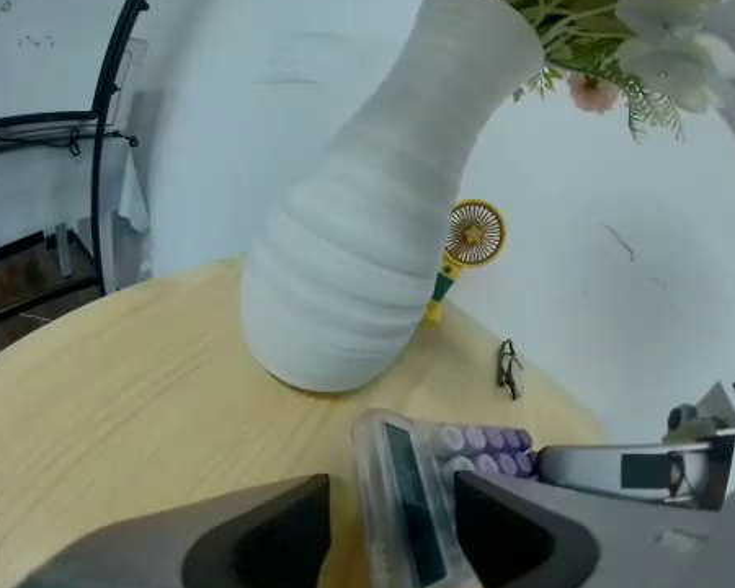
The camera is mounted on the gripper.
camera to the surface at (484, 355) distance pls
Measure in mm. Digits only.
289

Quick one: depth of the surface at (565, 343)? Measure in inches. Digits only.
13.0

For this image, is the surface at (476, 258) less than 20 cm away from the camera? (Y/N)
N

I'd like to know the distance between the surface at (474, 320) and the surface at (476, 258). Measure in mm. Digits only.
145

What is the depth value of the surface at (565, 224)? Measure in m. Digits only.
0.297

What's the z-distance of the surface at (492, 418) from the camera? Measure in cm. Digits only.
18.9

